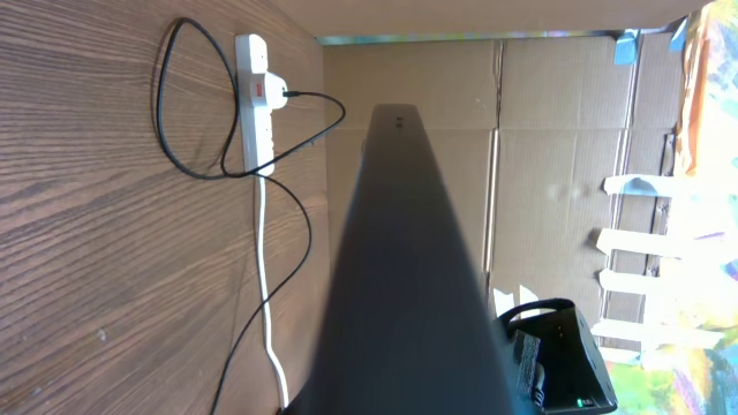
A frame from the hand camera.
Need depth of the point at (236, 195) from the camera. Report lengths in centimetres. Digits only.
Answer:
55.3
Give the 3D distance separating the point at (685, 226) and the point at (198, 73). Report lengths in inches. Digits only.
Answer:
44.1
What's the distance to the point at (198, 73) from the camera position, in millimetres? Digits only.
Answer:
458
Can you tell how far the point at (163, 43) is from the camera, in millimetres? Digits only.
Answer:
394
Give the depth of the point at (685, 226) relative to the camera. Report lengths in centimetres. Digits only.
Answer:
92.4
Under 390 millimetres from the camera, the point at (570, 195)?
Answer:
no
